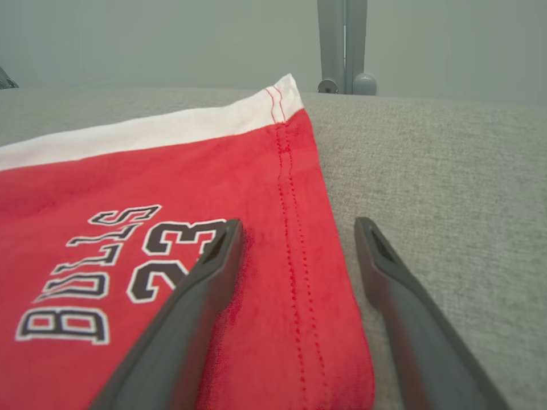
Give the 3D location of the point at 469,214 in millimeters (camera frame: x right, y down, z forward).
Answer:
(85, 4, 117)

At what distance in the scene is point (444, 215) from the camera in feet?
0.388

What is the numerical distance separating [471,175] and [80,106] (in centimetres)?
32.8

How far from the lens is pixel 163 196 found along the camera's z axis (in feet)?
0.460

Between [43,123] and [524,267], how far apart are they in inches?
13.99

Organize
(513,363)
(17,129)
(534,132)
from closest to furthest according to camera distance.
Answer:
(513,363) < (534,132) < (17,129)

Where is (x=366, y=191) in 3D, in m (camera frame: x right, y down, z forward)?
(0.045, -0.006, 0.135)

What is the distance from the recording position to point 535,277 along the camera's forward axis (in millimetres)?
94

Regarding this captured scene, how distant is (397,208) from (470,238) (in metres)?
0.030

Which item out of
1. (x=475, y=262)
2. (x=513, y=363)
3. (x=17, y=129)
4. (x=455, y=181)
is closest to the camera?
(x=513, y=363)

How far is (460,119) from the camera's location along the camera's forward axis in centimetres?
17.6

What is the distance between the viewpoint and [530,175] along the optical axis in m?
0.129

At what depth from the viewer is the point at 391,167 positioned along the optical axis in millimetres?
146

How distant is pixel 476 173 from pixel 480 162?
1.1 centimetres

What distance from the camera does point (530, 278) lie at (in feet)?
0.309

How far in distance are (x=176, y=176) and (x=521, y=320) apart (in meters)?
0.155

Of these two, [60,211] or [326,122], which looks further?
[326,122]

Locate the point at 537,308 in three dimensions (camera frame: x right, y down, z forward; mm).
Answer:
(88, 35, 87)

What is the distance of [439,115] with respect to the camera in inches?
7.15

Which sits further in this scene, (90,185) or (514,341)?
(90,185)

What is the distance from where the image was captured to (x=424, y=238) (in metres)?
0.112

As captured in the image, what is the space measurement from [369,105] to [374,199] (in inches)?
4.05
